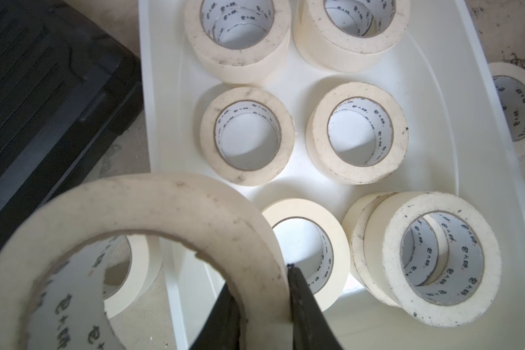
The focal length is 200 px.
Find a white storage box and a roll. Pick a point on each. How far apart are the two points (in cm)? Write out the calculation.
White storage box: pixel (461, 158), depth ≈ 22.9 cm
Roll: pixel (237, 18), depth ≈ 28.6 cm
Difference in the image plane ≈ 31.8 cm
Depth difference = 28.6 - 22.9 = 5.7 cm
Distance = sqrt(difference in the image plane^2 + depth difference^2) = sqrt(31.8^2 + 5.7^2) = 32.3 cm
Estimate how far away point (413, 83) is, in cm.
26.9
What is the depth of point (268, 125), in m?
0.281
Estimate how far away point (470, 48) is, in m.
0.204
